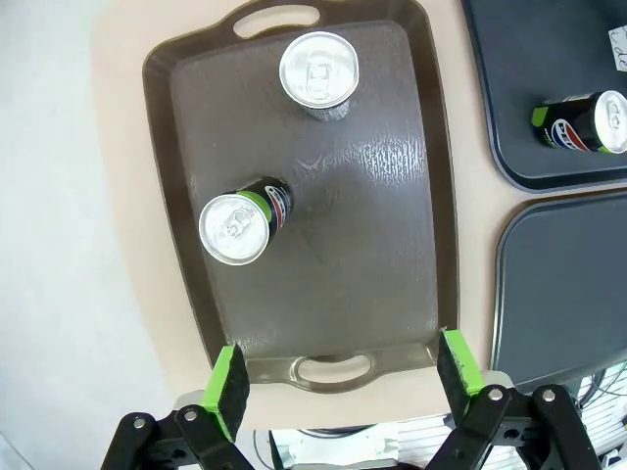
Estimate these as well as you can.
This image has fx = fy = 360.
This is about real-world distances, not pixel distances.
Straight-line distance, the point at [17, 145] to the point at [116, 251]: 21.8 centimetres.
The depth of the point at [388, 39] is 31.7 centimetres.
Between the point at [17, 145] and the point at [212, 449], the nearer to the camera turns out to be the point at [212, 449].
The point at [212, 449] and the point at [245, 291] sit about 30.1 centimetres from each other.
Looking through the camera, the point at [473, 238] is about 37.3 centimetres away.
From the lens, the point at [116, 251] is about 39.6 centimetres away.
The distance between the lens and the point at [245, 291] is 38.1 centimetres.
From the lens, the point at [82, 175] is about 36.6 centimetres away.
